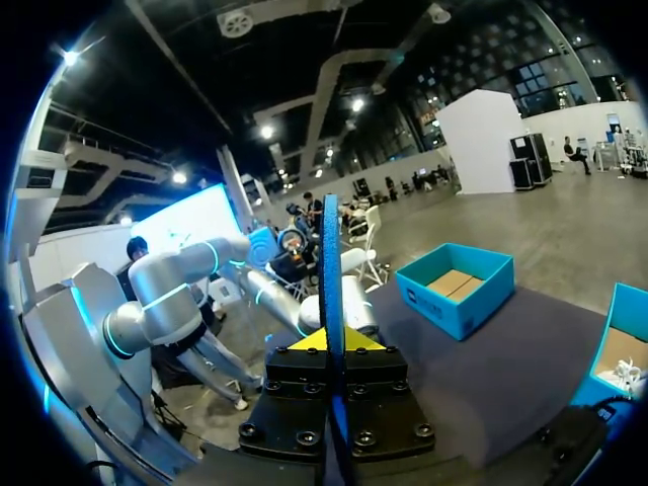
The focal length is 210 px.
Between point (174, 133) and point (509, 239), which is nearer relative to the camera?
point (509, 239)

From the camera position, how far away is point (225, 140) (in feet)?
16.127

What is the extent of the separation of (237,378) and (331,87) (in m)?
6.569

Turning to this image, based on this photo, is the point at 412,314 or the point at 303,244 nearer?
the point at 412,314

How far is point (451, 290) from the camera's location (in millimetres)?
760

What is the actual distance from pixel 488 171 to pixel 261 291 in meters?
6.164

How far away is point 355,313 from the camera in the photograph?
0.553m

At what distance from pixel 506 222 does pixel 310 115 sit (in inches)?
233.49

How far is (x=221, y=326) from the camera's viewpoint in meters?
3.310

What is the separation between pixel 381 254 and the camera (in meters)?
3.775

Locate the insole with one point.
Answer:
(333,263)

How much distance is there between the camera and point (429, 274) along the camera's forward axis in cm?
86.6

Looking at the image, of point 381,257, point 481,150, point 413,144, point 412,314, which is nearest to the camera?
point 412,314

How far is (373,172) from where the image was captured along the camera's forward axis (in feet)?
21.655

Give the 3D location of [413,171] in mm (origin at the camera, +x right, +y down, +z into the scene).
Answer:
(2578, -2646, 6644)

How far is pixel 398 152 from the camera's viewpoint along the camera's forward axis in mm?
6605

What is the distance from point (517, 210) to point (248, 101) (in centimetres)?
656.3

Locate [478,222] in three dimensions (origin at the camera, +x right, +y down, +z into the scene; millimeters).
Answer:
(2585, -493, 3304)
